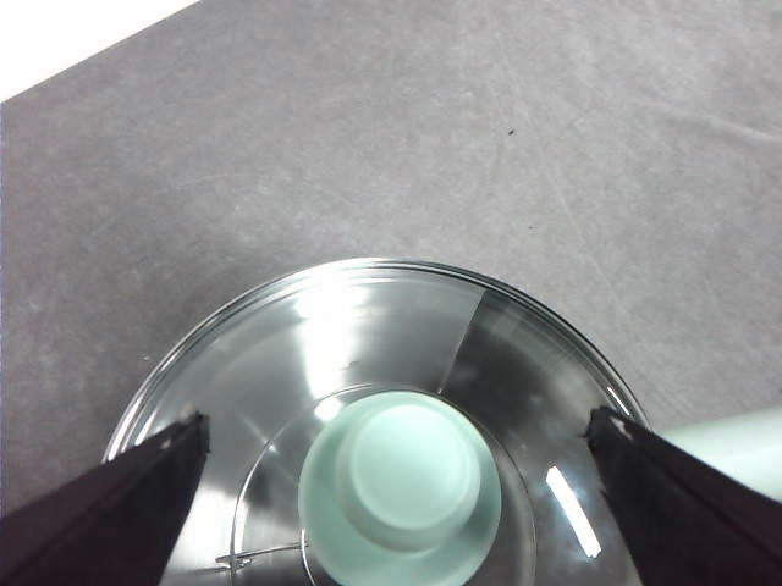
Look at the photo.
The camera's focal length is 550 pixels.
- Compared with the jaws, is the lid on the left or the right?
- Left
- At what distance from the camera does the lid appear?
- Approx. 209 mm
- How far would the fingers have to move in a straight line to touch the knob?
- Approx. 11 mm
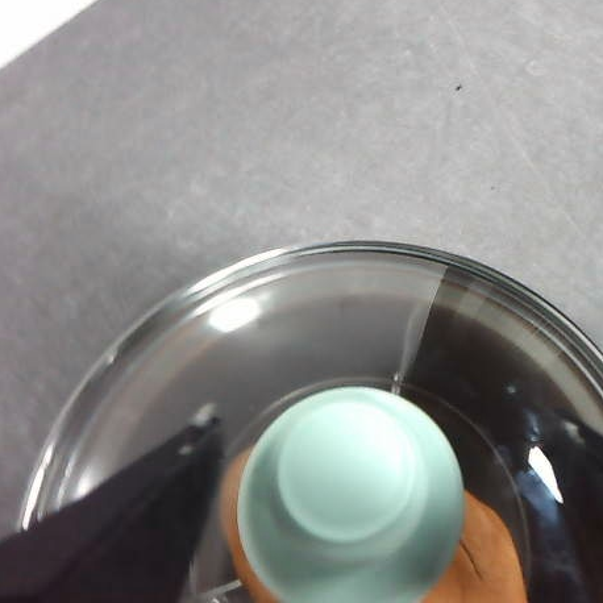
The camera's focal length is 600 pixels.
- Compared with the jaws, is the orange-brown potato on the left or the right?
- Right
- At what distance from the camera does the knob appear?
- Approx. 107 mm
